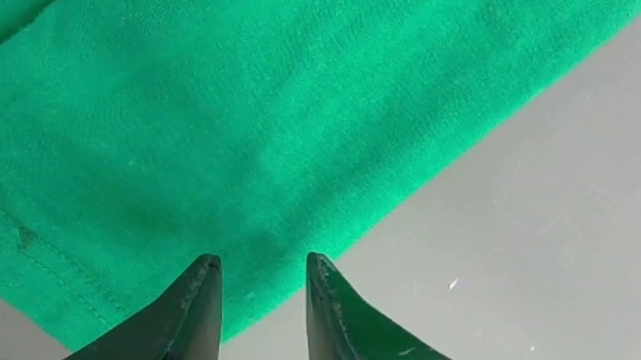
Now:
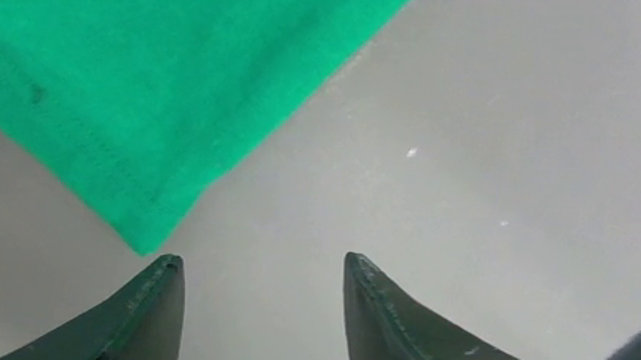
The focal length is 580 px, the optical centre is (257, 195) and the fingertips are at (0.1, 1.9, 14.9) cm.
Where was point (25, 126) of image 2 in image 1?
[7, 275]
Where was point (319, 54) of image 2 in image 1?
[381, 194]
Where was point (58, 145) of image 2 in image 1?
[48, 295]
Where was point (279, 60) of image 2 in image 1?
[333, 199]
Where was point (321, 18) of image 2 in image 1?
[389, 155]
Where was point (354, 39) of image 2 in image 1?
[422, 178]
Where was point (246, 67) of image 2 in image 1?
[293, 206]
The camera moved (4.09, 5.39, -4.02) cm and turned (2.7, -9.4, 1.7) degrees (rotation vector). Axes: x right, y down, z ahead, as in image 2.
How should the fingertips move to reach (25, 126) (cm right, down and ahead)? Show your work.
Same point in image 1: (7, 275)
Lens distortion: small
Corrected for the turn = (7, 275) rotated by (-2.7, 9.4, -1.7) degrees = (115, 304)
Shift in y = 304 - 126 = 178 px
Pixels from centre = 304 - 195 = 109 px
Depth = (focal length × move down - pixels from centre × move ahead) / shift = (580 × 5.39 - 109 × (-4.02)) / 178 = (3126.2 - (-438.18)) / 178 = 3564.38 / 178 = 20.0 cm
Right of the camera = (x - centre x) × depth / focal length = (25 - 257) × 20.0 / 580 = -8.0 cm
Down from the camera = (y - centre y) × depth / focal length = (126 - 195) × 20.0 / 580 = -2.4 cm
From the fingertips = (right, down, depth) - fingertips = (-8.0, -2.4, 20.0) - (0.1, 1.9, 14.9) = (-8.1, -4.3, 5.1) cm
If I closed now, would that point be between the fingertips? no
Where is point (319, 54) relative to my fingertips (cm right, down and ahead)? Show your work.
Same point in image 1: (381, 194)
Lens distortion: small
Corrected for the turn = (381, 194) rotated by (-2.7, 9.4, -1.7) degrees = (486, 217)
Shift in x = 486 - 319 = 167 px
Pixels from centre = 486 - 257 = 229 px
Depth = (focal length × move right - pixels from centre × move ahead) / shift = (580 × 4.09 - 229 × (-4.02)) / 167 = (2372.2 - (-920.58)) / 167 = 3292.78 / 167 = 19.7 cm
Right of the camera = (x - centre x) × depth / focal length = (319 - 257) × 19.7 / 580 = 2.1 cm
Down from the camera = (y - centre y) × depth / focal length = (54 - 195) × 19.7 / 580 = -4.8 cm
From the fingertips = (right, down, depth) - fingertips = (2.1, -4.8, 19.7) - (0.1, 1.9, 14.9) = (2.0, -6.7, 4.8) cm
If I closed now, would that point be between the fingertips? no
